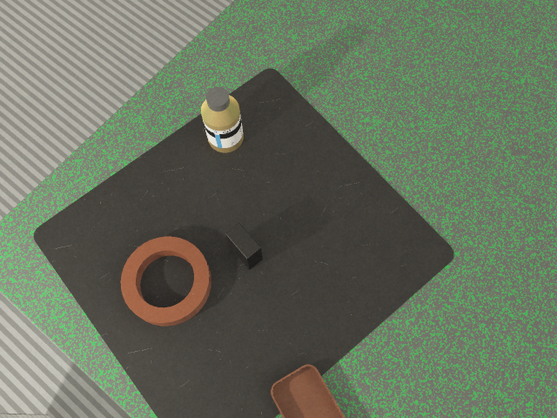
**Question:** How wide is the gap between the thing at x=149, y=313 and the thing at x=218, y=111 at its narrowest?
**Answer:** 147 millimetres.

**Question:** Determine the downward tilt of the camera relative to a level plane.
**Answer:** 69°.

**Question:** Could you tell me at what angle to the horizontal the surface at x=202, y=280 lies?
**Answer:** 0°.

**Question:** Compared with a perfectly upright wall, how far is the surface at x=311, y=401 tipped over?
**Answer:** 90°.

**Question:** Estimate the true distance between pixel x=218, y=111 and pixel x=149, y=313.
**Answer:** 274 millimetres.

